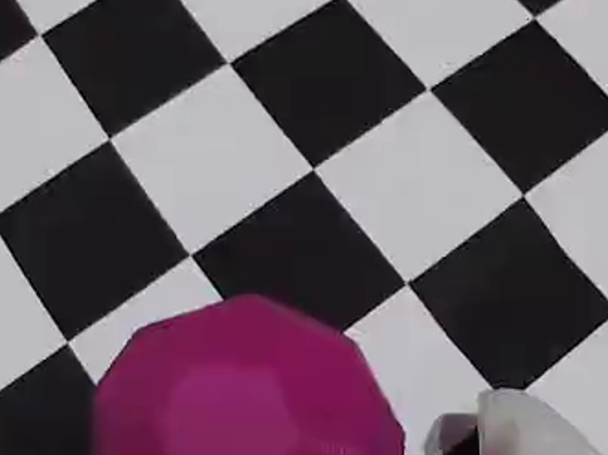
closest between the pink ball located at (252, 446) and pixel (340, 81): The pink ball located at (252, 446)
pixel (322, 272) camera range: 5.1 inches
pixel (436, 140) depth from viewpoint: 5.4 inches
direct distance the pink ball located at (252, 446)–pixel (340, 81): 2.5 inches
